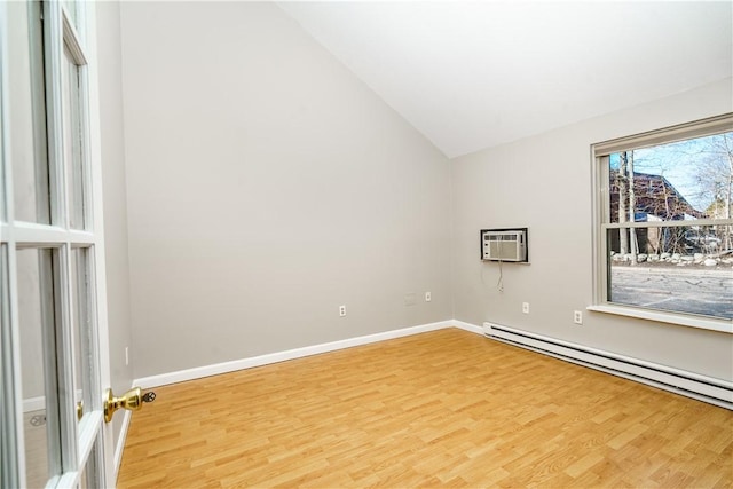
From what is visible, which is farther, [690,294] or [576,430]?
[690,294]

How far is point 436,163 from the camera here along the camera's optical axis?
4461mm

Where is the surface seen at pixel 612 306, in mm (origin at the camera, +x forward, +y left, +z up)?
(3074, -2186, -550)

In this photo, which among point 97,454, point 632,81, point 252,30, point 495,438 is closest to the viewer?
point 97,454

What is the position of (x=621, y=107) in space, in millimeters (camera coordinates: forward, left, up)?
(2881, -2124, 1146)

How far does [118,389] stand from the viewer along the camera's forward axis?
1975 millimetres

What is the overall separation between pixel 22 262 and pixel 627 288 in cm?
381

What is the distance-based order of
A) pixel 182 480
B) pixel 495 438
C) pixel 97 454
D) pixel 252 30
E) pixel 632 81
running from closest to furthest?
1. pixel 97 454
2. pixel 182 480
3. pixel 495 438
4. pixel 632 81
5. pixel 252 30

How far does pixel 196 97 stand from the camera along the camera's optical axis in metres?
3.01

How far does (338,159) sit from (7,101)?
3.48 metres

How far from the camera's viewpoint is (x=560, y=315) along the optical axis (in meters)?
3.37

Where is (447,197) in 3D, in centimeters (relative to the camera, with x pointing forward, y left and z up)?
(453, -106, 62)

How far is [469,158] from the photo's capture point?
4285 mm

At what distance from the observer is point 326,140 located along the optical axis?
3.68 meters

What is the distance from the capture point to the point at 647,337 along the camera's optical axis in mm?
2785

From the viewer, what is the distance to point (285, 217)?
3.42m

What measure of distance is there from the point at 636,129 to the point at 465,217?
6.25 feet

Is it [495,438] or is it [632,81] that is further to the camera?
[632,81]

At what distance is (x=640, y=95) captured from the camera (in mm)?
2719

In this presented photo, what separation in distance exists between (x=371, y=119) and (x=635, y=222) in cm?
276

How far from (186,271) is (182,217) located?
471 mm

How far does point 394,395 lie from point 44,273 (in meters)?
2.50

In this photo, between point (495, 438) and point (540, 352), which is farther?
point (540, 352)
